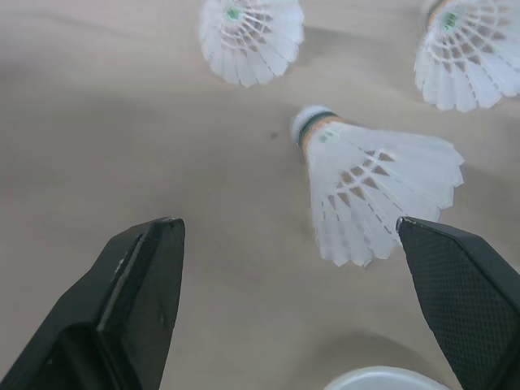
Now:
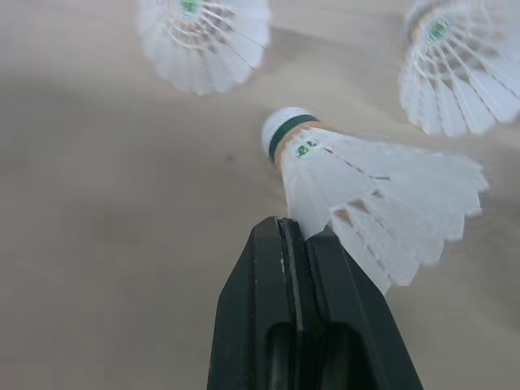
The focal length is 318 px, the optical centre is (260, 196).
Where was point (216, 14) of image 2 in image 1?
[256, 18]
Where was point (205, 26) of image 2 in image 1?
[246, 29]
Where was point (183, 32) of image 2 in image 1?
[228, 36]
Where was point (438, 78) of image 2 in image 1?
[451, 61]
